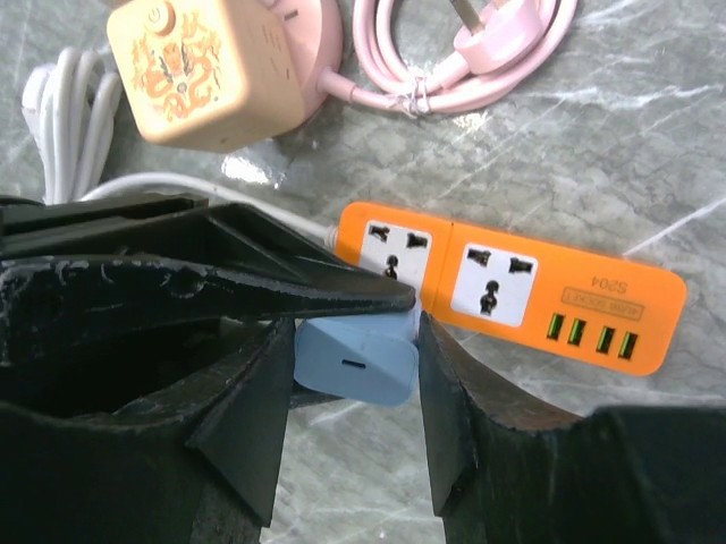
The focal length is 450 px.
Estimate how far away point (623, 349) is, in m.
0.197
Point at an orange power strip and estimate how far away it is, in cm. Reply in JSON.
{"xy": [593, 308], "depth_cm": 19.8}
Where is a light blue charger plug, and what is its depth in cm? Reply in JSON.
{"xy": [359, 357], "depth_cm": 14.2}
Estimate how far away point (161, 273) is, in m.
0.115
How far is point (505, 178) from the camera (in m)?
0.229
